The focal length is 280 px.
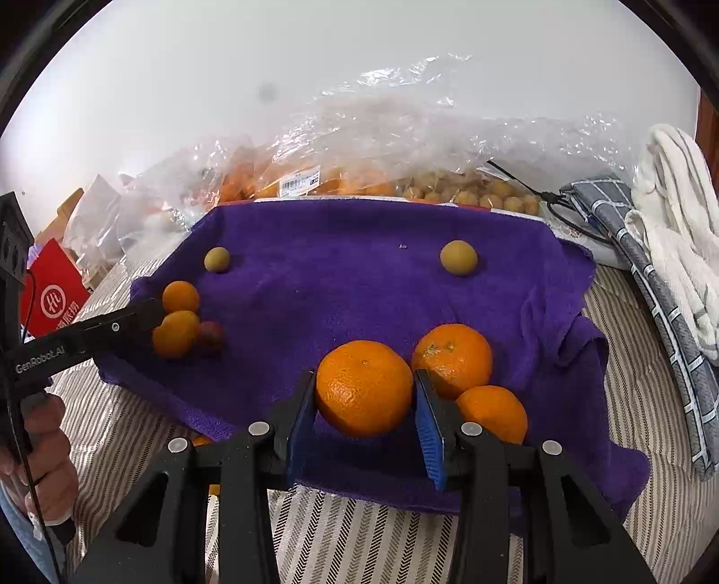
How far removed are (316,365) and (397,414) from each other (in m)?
0.07

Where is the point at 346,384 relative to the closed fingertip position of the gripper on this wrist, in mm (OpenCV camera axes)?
(-8, -7, -28)

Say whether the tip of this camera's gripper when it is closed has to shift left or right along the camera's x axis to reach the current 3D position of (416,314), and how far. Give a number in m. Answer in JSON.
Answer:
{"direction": "right", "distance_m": 0.033}

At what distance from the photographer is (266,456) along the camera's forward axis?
2.74 inches

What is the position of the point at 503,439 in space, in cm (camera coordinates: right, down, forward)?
(5.6, 5.3, 9.1)

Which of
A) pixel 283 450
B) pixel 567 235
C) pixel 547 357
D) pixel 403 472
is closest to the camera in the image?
pixel 283 450

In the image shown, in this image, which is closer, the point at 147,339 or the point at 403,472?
the point at 403,472

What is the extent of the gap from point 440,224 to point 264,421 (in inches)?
7.72

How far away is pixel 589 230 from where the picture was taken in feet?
0.67

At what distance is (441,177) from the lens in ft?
0.85

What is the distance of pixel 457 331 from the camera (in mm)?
130

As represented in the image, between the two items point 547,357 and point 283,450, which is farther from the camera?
point 547,357

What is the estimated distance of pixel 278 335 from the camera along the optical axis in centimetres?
18.1

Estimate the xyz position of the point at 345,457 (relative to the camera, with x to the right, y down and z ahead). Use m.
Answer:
(-0.009, 0.076, 0.125)

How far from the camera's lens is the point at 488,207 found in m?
0.25

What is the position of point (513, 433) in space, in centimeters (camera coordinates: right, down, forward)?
(6.1, 5.2, 9.3)

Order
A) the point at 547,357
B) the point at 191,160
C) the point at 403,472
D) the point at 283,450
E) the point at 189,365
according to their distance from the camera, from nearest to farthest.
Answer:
the point at 283,450 < the point at 403,472 < the point at 547,357 < the point at 189,365 < the point at 191,160

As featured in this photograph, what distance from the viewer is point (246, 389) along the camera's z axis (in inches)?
6.10

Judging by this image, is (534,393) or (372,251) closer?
(534,393)

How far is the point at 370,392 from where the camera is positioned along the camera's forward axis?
0.10 meters

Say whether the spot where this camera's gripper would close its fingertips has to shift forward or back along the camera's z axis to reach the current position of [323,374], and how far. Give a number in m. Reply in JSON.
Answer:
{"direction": "back", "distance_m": 0.021}

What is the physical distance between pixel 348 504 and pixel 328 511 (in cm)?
1.1

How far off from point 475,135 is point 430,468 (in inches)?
10.78

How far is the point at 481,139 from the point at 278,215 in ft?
0.69

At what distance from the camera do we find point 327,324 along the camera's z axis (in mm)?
184

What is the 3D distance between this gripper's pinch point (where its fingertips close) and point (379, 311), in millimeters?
66

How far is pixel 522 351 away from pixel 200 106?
541mm
